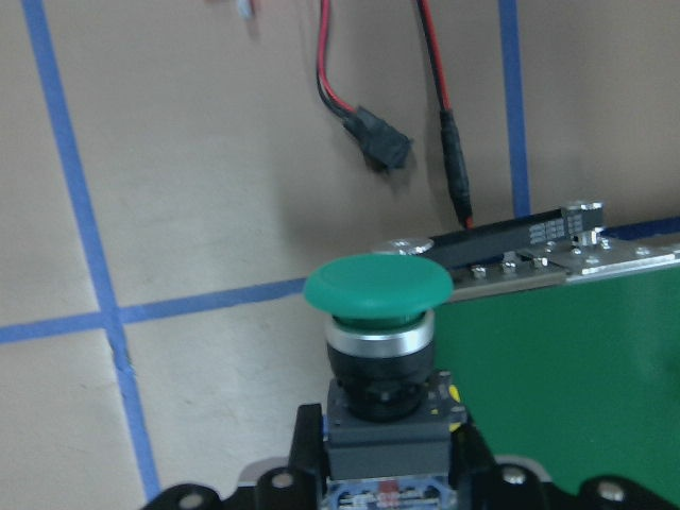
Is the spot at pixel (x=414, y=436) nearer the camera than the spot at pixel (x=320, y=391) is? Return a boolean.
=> True
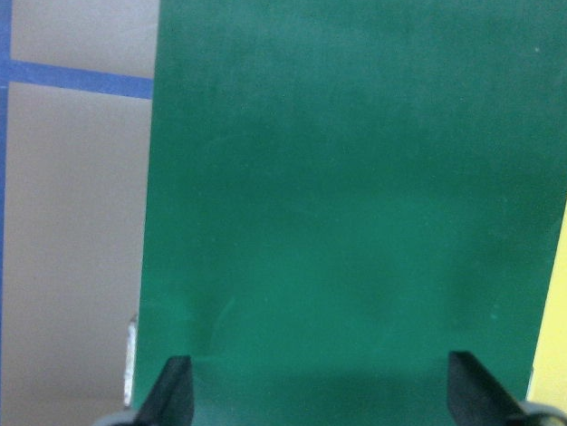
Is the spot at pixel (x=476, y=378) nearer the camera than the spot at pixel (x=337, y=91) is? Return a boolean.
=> True
